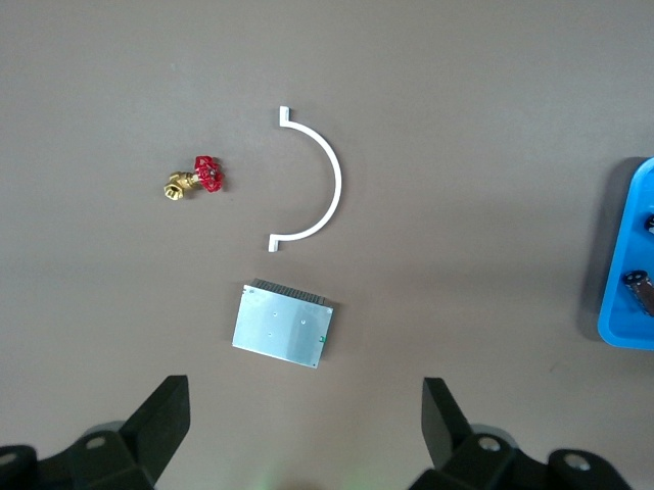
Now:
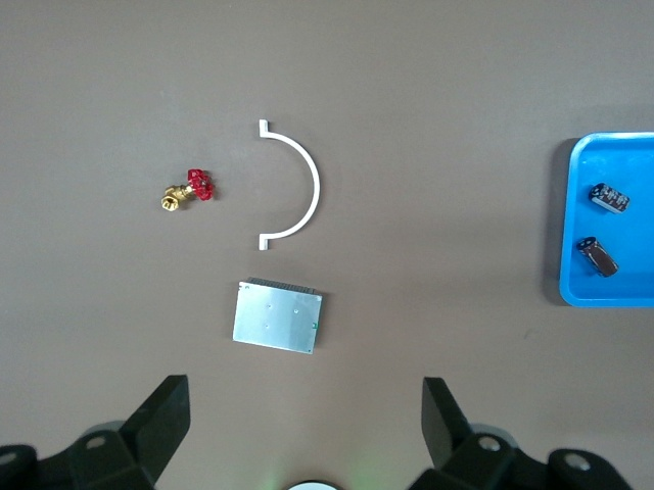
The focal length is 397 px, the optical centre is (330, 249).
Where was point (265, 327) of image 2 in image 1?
[268, 335]
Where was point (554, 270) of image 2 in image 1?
[593, 301]
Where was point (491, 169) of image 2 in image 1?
[536, 184]
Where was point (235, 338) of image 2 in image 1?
[235, 344]
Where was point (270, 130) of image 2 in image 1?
[291, 118]
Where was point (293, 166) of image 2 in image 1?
[314, 162]
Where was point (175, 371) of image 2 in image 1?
[173, 371]
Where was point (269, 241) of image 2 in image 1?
[279, 243]
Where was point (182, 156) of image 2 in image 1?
[191, 139]
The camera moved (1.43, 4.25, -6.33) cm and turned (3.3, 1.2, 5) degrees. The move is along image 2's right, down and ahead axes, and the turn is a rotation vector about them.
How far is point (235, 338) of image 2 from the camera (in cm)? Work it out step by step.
Same point in image 1: (235, 344)
Lens distortion: small
With the camera's turn undone = (235, 344) rotated by (-3.3, -1.2, -5) degrees = (234, 378)
Parallax in y = 378 - 338 = 40 px
Pixels from centre = 378 - 249 = 129 px
Depth = (focal length · move down - pixels from centre · move ahead) / parallax = (397 · 4.25 - 129 · (-6.33)) / 40 = (1687.25 - (-816.57)) / 40 = 2503.82 / 40 = 62.6 cm
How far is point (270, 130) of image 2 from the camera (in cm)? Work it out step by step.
Same point in image 1: (291, 118)
Lens distortion: small
With the camera's turn undone = (291, 118) rotated by (-3.3, -1.2, -5) degrees = (273, 147)
Parallax in y = 147 - 130 = 17 px
Pixels from centre = 147 - 249 = -102 px
Depth = (focal length · move down - pixels from centre · move ahead) / parallax = (397 · 4.25 - (-102) · (-6.33)) / 17 = (1687.25 - 645.66) / 17 = 1041.59 / 17 = 61.3 cm
